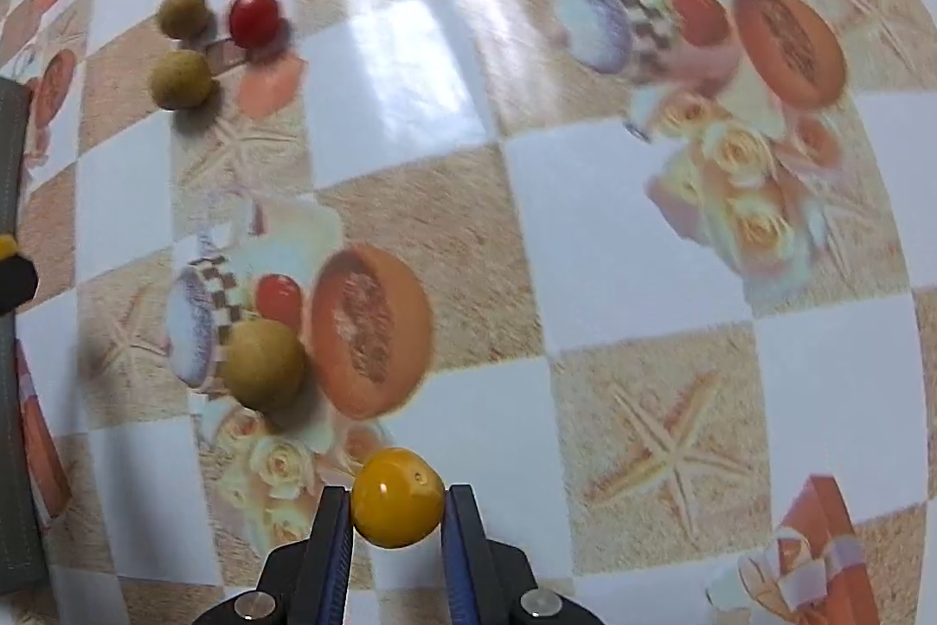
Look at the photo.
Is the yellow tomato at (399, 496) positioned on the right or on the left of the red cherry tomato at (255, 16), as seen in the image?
right
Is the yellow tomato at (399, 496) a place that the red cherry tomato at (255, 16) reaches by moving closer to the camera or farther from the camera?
closer
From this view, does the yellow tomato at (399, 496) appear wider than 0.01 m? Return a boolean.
True
